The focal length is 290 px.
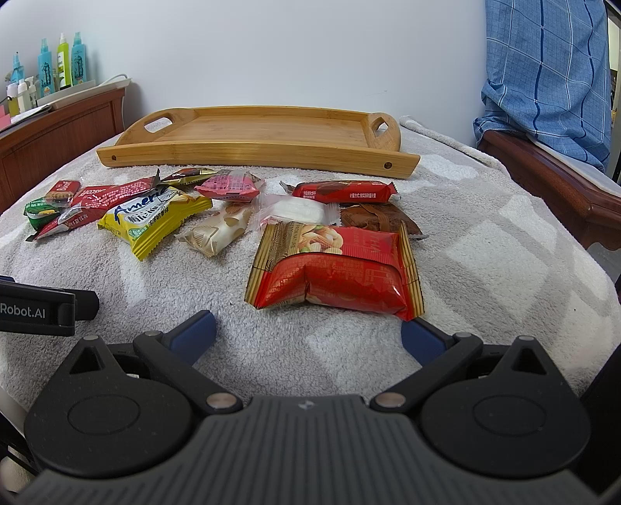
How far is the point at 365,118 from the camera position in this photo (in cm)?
45.8

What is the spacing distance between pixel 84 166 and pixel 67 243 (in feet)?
0.632

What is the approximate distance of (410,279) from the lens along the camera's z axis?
0.143 m

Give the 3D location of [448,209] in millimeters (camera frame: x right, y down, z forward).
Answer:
(129, -35, 242)

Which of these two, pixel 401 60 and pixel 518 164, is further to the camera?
pixel 401 60

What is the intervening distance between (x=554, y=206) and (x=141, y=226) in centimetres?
52.7

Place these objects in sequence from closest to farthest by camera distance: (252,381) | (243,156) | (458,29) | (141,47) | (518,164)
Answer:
(252,381) → (243,156) → (518,164) → (458,29) → (141,47)

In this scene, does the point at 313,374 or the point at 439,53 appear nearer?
the point at 313,374

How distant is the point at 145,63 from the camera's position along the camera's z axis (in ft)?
1.946

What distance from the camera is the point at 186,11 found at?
1.674 feet

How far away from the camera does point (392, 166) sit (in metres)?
0.269

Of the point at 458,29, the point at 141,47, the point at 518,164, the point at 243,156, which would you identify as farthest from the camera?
the point at 141,47

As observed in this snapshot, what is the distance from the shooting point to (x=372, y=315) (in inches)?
6.01

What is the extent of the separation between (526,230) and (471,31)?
600 millimetres

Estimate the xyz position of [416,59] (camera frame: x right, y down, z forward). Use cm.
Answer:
(26.3, -45.5, 55.7)

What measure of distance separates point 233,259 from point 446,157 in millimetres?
354

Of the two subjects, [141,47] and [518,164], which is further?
[141,47]

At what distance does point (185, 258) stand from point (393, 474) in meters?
0.177

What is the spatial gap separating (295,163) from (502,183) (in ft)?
0.921

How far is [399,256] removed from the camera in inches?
5.95

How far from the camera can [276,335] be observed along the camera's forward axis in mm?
143

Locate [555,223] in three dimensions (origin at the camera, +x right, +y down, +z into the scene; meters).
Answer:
(0.313, -0.030, 0.265)

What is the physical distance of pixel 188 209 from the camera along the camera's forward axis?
200 mm
